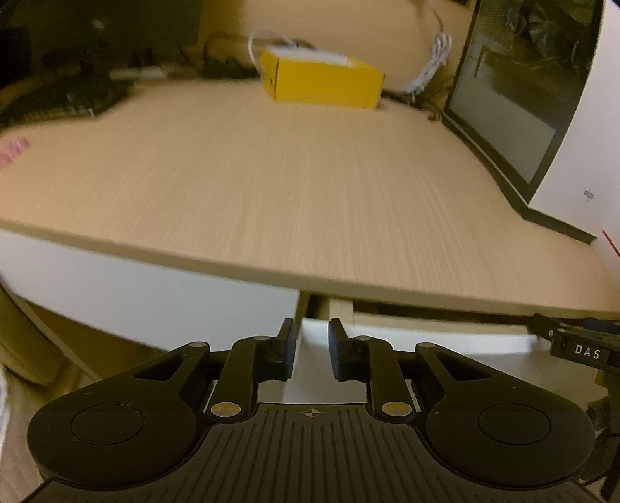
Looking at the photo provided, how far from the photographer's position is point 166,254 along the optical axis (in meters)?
0.197

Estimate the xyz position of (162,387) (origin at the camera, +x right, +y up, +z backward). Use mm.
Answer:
(-39, -34, -62)

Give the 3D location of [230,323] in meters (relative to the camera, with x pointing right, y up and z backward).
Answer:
(-0.075, -0.062, -0.253)

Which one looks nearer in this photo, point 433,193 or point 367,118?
point 433,193

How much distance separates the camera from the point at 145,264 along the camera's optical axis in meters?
0.205

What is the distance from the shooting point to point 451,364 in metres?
0.079

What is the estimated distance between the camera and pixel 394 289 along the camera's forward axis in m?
0.209

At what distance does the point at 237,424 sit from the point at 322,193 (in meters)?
0.241

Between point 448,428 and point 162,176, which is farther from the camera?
point 162,176

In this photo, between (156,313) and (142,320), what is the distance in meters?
0.033

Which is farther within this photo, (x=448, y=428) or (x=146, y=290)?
(x=146, y=290)

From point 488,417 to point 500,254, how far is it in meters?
0.269

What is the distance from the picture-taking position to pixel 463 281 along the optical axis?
22.6 centimetres

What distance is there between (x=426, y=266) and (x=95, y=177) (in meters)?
0.341

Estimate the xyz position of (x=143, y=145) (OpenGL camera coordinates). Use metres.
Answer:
(-0.205, 0.134, -0.292)

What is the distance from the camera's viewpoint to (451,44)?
0.456 metres

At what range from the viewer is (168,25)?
0.376 meters

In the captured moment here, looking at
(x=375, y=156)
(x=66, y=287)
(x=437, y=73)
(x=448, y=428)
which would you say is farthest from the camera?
(x=437, y=73)

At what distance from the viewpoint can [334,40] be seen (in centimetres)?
50.9

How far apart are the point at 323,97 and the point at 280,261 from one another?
0.367 m

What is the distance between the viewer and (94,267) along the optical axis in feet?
0.703

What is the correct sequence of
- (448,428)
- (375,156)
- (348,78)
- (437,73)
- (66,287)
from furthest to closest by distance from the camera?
(437,73)
(348,78)
(375,156)
(66,287)
(448,428)

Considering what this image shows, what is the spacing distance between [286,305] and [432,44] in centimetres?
60.2
